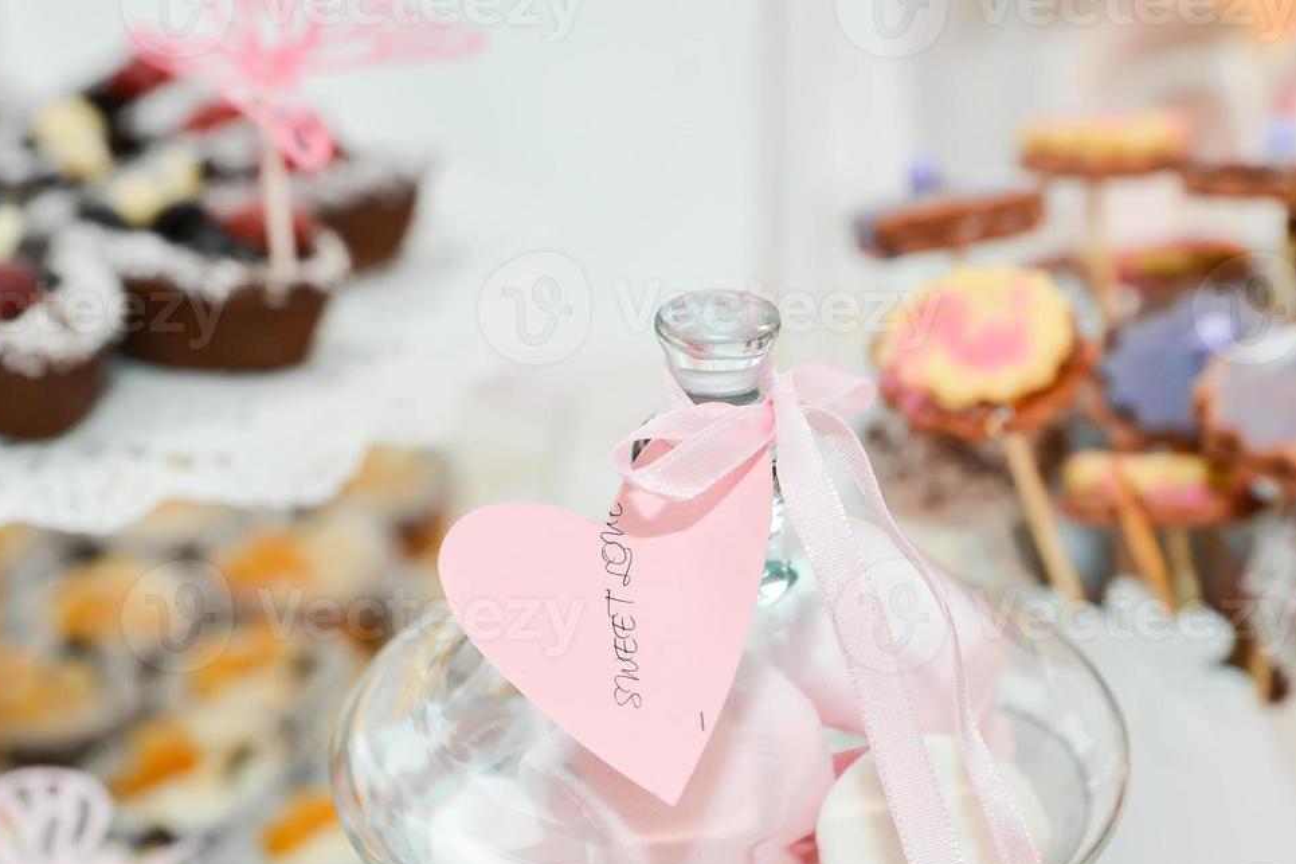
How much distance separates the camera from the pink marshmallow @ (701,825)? 18.9 inches
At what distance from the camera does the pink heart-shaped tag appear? 18.9 inches
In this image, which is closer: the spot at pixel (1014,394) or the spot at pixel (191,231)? the spot at pixel (1014,394)
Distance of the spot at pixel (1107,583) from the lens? 25.0 inches
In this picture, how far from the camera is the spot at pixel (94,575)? 28.4 inches
